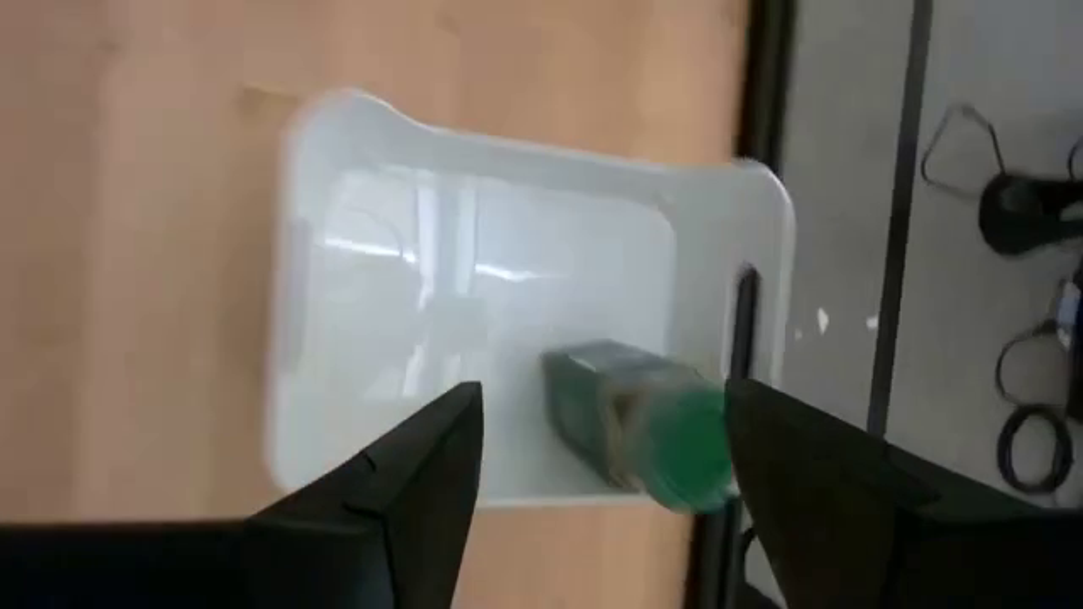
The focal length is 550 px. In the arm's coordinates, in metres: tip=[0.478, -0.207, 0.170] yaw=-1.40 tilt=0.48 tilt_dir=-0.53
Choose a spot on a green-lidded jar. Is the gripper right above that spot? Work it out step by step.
Green-lidded jar: at (637, 411)
Going straight down, the gripper lands at: (457, 344)
Offset right in the picture ≈ 0.048 m
Offset up in the picture ≈ -0.018 m
Picture right, in the arm's axes = (cos(yaw), sin(yaw)) = (cos(-1.40), sin(-1.40)) = (0.170, -0.985)
Picture up, in the arm's axes = (-sin(yaw), cos(yaw)) = (0.985, 0.170)
Move = offset right · picture right + offset up · picture up = 0.048 · (0.170, -0.985) + (-0.018) · (0.985, 0.170) = (-0.010, -0.050) m
Goal = tip + move = (0.478, -0.207) + (-0.010, -0.050) = (0.468, -0.257) m
Distance to move = √((-0.010)² + (-0.050)²) = 0.051 m
Lined up (within 0.02 m)? 0.051 ≥ 0.02, so no
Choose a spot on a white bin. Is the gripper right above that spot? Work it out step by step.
White bin: at (483, 251)
Going straight down, the gripper lands at: (457, 344)
Offset right in the picture ≈ 0.012 m
Offset up in the picture ≈ 0.046 m
Picture right, in the arm's axes = (cos(yaw), sin(yaw)) = (cos(-1.40), sin(-1.40)) = (0.170, -0.985)
Picture up, in the arm's axes = (-sin(yaw), cos(yaw)) = (0.985, 0.170)
Move = offset right · picture right + offset up · picture up = 0.012 · (0.170, -0.985) + 0.046 · (0.985, 0.170) = (0.047, -0.004) m
Goal = tip + move = (0.478, -0.207) + (0.047, -0.004) = (0.525, -0.211) m
Distance to move = √(0.047² + (-0.004)²) = 0.047 m
Lined up (within 0.02 m)? 0.047 ≥ 0.02, so no
